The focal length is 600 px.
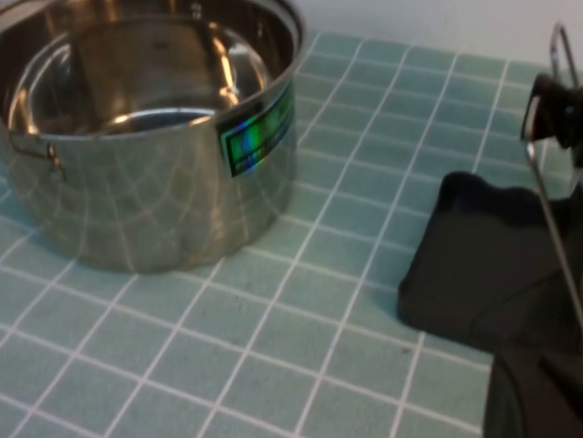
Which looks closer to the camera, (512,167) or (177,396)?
(177,396)

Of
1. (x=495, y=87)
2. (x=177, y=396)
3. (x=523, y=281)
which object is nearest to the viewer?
(x=177, y=396)

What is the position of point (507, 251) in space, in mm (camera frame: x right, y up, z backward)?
(155, -24, -434)

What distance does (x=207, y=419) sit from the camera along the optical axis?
13.58 inches

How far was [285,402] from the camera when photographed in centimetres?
35.1

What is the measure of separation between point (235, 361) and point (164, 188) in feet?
0.379

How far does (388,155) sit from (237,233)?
6.61 inches

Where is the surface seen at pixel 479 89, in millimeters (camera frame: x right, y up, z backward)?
(183, 126, -593)

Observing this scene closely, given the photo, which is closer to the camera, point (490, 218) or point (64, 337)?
point (64, 337)

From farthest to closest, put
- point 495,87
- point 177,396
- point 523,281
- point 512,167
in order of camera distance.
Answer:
1. point 495,87
2. point 512,167
3. point 523,281
4. point 177,396

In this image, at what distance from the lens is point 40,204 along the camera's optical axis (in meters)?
0.396

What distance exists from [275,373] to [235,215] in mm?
112

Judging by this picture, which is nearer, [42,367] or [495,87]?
[42,367]

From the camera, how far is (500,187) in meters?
0.487

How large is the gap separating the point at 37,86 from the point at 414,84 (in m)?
0.346

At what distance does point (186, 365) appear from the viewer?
37.1 cm

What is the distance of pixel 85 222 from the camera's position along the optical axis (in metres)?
0.393

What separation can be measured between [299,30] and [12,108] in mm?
215

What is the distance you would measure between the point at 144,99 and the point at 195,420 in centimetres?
29.6

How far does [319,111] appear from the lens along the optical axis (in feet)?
1.870

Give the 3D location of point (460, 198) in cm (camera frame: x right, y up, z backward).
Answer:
(13.2, 1.6, -47.1)

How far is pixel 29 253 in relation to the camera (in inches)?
17.50

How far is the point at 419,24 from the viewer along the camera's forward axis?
2.100ft
